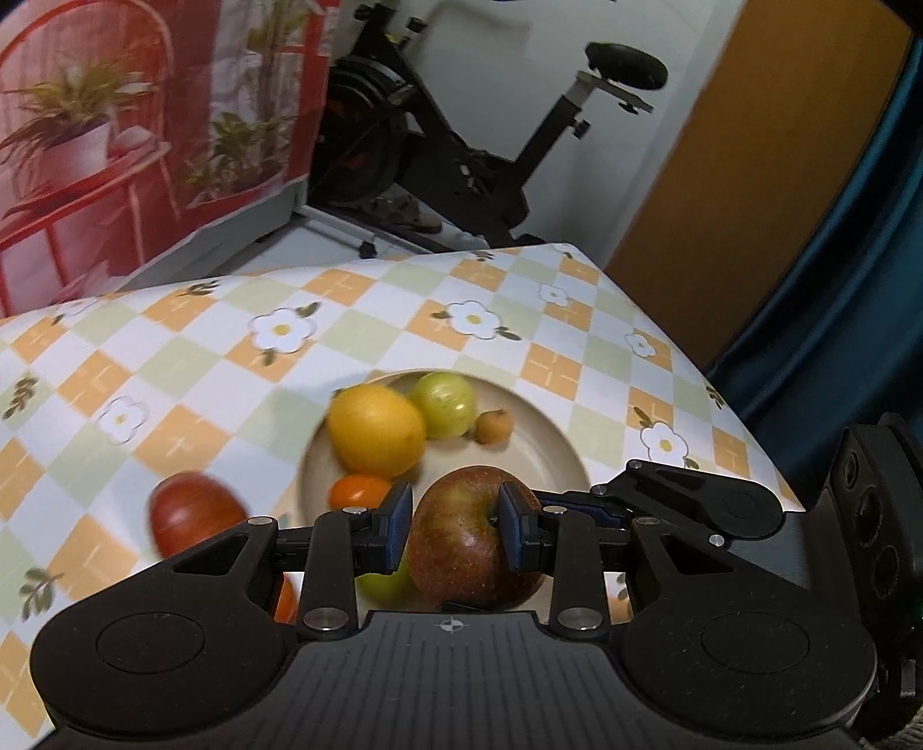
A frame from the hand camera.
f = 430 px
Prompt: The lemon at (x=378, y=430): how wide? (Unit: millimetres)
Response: Something like 63 mm.

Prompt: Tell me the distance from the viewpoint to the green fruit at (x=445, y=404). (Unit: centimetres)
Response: It's roughly 28.7 cm from the lens.

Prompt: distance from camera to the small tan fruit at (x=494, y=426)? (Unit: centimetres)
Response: Looks like 30.7 cm.

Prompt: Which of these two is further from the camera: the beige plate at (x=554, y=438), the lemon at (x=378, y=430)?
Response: Probably the beige plate.

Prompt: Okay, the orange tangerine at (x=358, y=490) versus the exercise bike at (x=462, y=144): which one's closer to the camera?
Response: The orange tangerine sits closer.

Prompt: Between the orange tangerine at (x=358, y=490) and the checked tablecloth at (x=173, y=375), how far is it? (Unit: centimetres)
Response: Roughly 18.6 cm.

